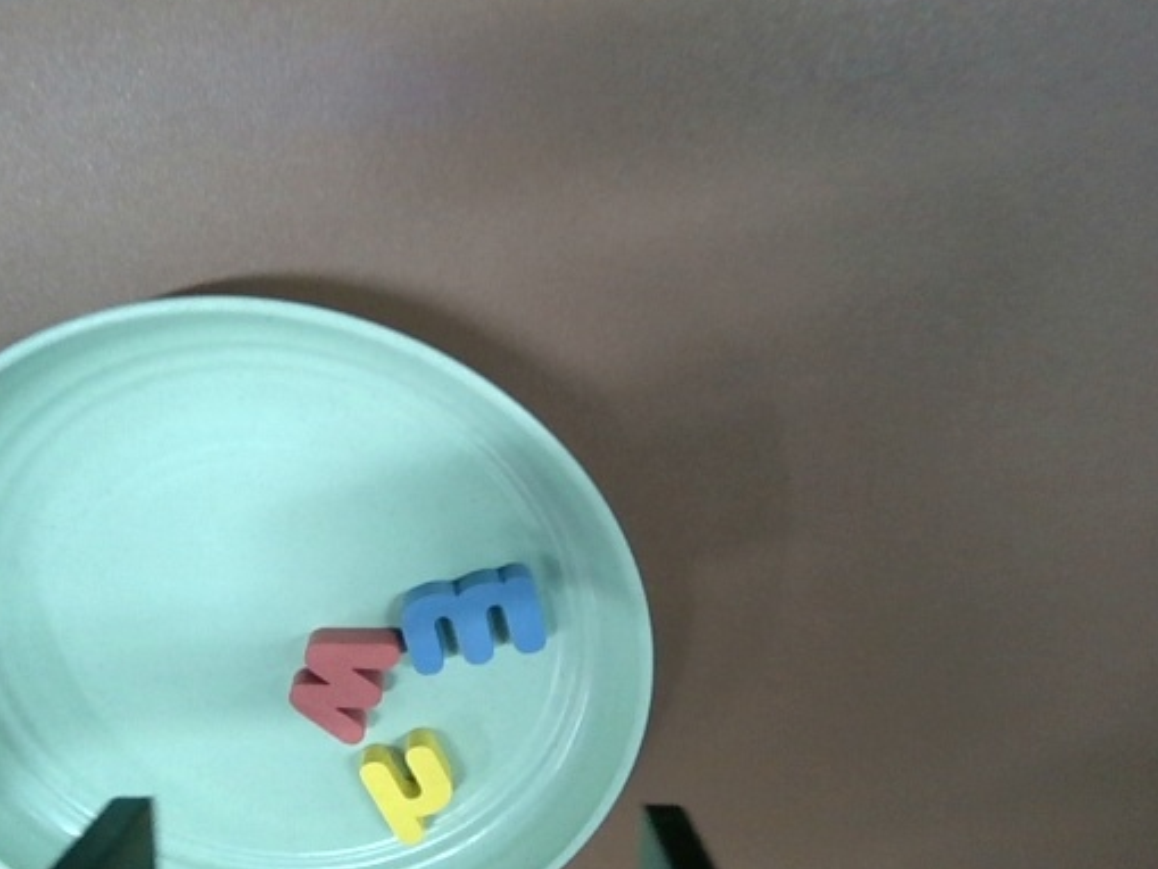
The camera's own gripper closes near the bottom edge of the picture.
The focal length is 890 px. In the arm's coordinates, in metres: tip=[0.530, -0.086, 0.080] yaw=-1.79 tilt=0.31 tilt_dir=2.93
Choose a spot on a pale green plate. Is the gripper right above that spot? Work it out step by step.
Pale green plate: at (130, 558)
Spot straight below the gripper: (414, 643)
Error right in the picture ≈ -0.075 m
Error up in the picture ≈ 0.023 m
Picture right, in the arm's axes = (cos(yaw), sin(yaw)) = (cos(-1.79), sin(-1.79)) = (-0.217, -0.976)
Picture up, in the arm's axes = (-sin(yaw), cos(yaw)) = (0.976, -0.217)
Move = error right × picture right + error up × picture up = -0.075 × (-0.217, -0.976) + 0.023 × (0.976, -0.217) = (0.039, 0.068) m
New position = tip + move = (0.530, -0.086) + (0.039, 0.068) = (0.569, -0.018) m
Distance to move = √(0.039² + 0.068²) = 0.078 m
Lined up (within 0.02 m)? 0.078 ≥ 0.02, so no
